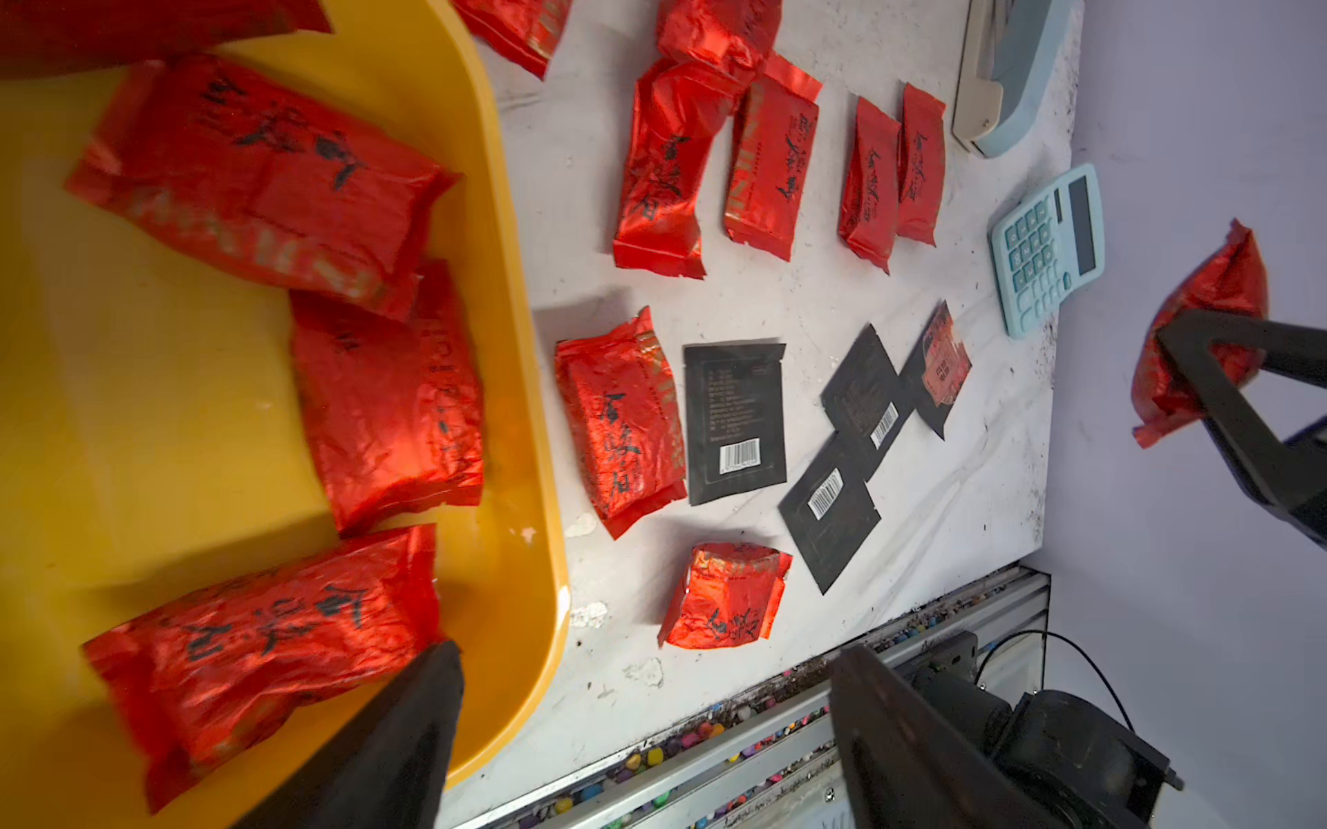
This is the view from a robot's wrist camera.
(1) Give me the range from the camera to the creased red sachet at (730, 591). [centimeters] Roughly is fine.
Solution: 27 cm
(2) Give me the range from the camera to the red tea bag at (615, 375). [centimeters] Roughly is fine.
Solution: 22 cm
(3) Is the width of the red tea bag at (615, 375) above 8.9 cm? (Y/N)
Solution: N
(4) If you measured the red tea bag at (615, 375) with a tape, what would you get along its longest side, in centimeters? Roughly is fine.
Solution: 9 cm
